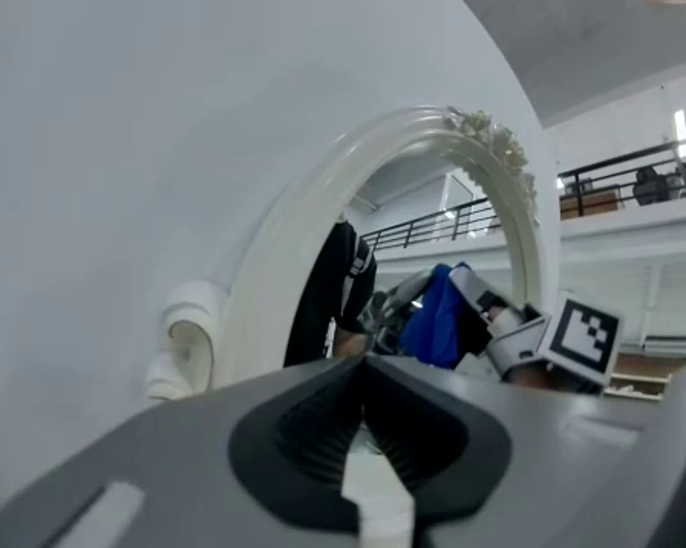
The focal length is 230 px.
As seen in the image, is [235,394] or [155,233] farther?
[155,233]

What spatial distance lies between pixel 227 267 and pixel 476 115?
371mm

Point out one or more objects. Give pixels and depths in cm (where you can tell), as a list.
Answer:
- cloth (440, 319): 24.6 cm
- mirror (473, 256)
- scroll knob (182, 348): 14.6 cm

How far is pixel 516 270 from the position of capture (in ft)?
1.284

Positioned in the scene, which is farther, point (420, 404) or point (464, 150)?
point (464, 150)

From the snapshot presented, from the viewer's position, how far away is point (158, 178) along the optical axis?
0.467 feet

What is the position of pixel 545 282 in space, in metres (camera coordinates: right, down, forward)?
(0.396, 0.027, 0.363)

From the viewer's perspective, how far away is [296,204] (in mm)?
168

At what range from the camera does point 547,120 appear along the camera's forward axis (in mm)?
2179

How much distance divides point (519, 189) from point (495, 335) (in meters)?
0.304

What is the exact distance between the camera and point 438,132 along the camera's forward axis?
24.0 centimetres

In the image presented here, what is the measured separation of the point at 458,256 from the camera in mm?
3063

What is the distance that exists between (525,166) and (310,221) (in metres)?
0.397

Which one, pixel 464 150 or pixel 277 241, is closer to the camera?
pixel 277 241

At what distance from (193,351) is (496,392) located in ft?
0.566

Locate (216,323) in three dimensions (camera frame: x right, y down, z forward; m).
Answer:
(-0.084, 0.035, 0.145)

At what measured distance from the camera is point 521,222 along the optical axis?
35.8 cm

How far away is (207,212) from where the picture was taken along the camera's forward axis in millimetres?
161
